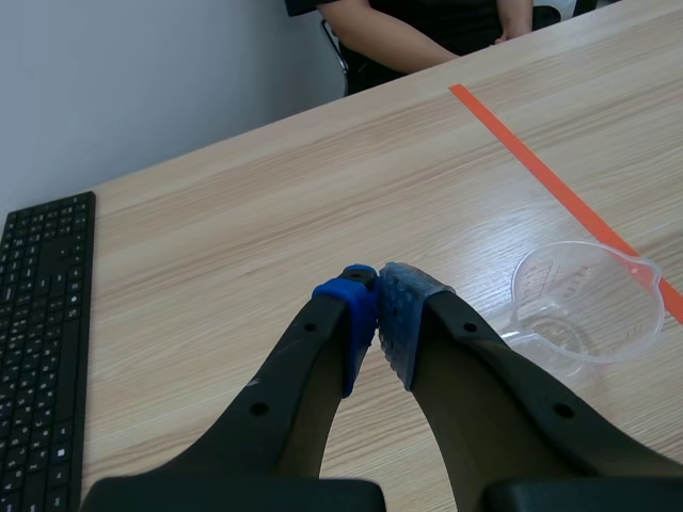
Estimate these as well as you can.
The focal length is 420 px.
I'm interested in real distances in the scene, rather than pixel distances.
If I drew a straight line from the spot at (x=402, y=92) to the spot at (x=386, y=126), how long would it be?
=> 3.2 inches
If I drew a straight line from the spot at (x=83, y=62) to the spot at (x=107, y=323), how long would it be?
=> 17.1 inches
If I drew a straight line from the spot at (x=482, y=265) to the spot at (x=543, y=99), how long would it be?
=> 11.2 inches
Guess how far the spot at (x=402, y=92) is from the lens.
=> 23.8 inches
how far away is the spot at (x=482, y=265) from the camera in this shot
=> 16.2 inches
From where the camera stands, is the spot at (x=386, y=126) or the spot at (x=107, y=323) closer?
=> The spot at (x=107, y=323)
